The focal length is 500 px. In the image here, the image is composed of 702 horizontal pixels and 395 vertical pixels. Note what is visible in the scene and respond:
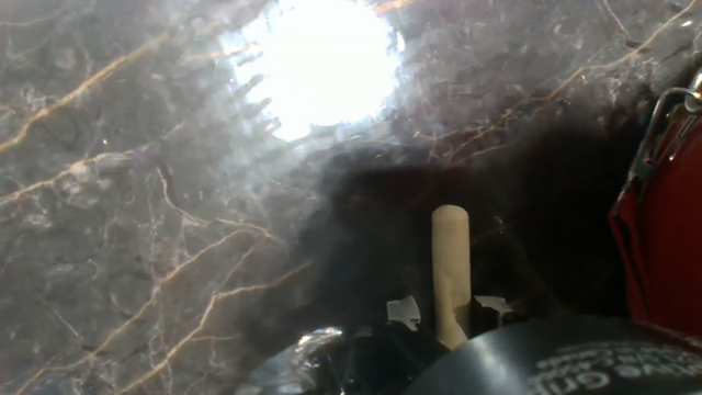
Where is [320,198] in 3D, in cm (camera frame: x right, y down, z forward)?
(-1.6, -0.1, 20.5)

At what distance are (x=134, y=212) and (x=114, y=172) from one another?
0.018 meters

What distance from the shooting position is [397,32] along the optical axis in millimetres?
196

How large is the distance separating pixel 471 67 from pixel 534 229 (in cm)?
7.3

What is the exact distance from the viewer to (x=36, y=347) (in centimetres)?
21.1

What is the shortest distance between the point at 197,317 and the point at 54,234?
0.220ft

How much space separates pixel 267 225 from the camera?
8.13 inches

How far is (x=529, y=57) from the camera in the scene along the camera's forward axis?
200 millimetres

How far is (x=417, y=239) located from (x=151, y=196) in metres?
0.111

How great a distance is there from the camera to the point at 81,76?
19.4 centimetres

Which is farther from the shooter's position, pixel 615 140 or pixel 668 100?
pixel 615 140

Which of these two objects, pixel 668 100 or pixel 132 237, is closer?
pixel 668 100

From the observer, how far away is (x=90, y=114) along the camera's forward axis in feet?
0.646

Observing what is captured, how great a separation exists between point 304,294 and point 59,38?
5.48 inches

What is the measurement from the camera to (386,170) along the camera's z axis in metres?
0.205

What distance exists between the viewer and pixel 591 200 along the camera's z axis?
0.210m

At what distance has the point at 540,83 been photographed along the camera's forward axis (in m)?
0.202

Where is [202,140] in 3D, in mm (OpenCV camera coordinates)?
(-63, -24, 200)

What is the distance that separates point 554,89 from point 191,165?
0.493 feet

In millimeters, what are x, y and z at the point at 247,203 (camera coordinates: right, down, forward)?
(-46, 1, 205)

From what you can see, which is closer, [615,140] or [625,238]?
[625,238]
